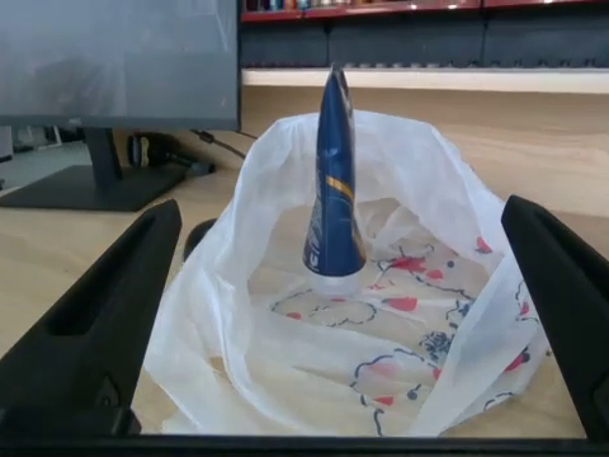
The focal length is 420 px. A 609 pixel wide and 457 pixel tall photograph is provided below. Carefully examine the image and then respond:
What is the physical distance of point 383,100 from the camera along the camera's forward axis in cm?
56.6

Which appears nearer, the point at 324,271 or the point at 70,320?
the point at 70,320

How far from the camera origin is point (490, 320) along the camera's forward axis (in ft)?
0.98

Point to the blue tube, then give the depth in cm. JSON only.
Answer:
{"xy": [335, 178], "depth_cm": 31.3}

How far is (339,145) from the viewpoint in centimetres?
30.1

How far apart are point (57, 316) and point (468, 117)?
1.801 feet

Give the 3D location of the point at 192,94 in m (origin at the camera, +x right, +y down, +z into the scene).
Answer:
(-0.155, -0.185, 0.577)

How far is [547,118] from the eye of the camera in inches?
19.58

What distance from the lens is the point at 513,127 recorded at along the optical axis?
0.52 meters

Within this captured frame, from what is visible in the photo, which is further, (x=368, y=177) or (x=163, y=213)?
(x=368, y=177)

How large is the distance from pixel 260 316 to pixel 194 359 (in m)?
0.08

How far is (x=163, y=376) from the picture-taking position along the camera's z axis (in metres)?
0.24

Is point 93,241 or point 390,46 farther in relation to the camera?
point 390,46

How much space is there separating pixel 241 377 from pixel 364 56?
1.82 m

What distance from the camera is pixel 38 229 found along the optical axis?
1.746ft

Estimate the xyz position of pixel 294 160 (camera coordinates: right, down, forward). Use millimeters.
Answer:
(-10, -69, 427)

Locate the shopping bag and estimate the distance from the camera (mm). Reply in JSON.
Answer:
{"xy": [353, 331], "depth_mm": 319}

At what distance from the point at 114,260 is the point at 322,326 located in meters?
0.25

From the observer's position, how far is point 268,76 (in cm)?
54.9
